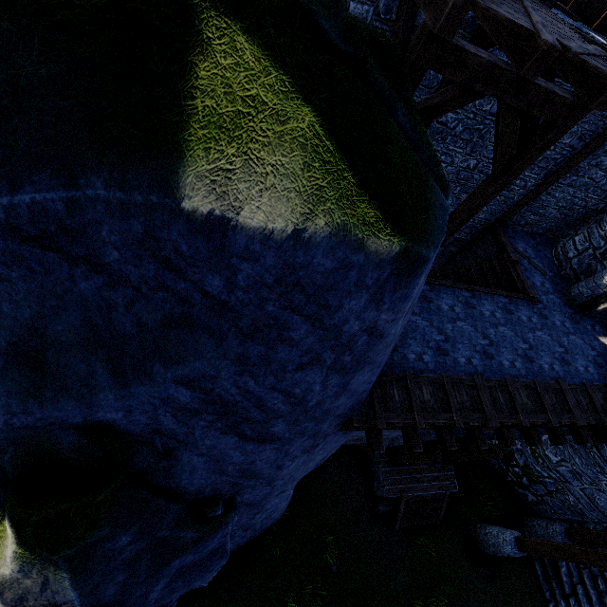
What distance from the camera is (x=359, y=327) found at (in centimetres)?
383

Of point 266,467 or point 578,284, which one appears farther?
point 578,284

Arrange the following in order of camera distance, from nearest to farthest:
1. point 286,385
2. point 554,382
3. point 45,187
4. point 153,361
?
point 45,187 → point 153,361 → point 286,385 → point 554,382

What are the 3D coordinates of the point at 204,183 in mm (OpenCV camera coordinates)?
(-873, -1057, 2674)

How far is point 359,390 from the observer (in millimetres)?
5477

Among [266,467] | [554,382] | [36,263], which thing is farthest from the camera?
[554,382]

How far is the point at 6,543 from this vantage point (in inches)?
172

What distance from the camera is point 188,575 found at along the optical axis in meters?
6.45

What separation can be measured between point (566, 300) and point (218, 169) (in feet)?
41.4

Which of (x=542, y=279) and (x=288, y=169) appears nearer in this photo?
(x=288, y=169)

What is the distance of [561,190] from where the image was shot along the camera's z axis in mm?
10180

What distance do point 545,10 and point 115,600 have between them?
39.2 ft

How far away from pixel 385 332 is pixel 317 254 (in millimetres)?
1915

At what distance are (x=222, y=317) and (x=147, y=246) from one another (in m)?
1.06

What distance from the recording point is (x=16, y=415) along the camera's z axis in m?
3.64

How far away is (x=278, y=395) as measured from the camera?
14.1 feet

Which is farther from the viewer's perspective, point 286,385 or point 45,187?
point 286,385

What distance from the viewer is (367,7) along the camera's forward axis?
166 inches

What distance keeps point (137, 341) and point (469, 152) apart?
977 cm

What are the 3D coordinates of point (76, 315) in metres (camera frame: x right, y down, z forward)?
(-2.46, 0.13, 3.29)

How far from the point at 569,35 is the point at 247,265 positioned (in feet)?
18.3

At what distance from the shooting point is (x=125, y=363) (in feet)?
11.9

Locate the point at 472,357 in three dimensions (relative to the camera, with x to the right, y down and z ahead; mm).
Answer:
(4327, 1370, 7758)
